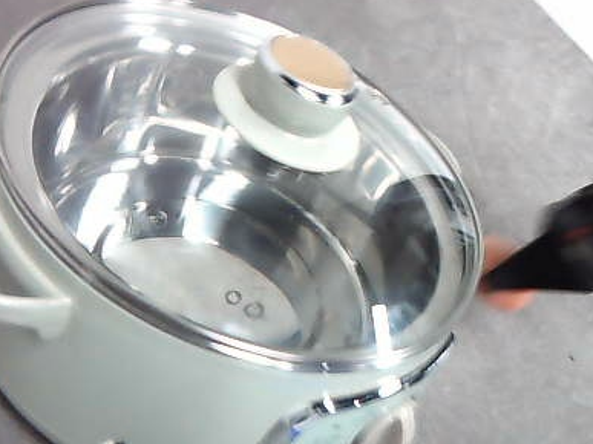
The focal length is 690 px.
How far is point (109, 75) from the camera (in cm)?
34.8
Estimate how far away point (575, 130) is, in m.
0.88
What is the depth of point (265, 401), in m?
0.28
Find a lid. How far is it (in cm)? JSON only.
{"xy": [201, 156], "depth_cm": 41.3}
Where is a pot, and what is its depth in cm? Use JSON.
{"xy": [221, 264], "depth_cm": 45.9}
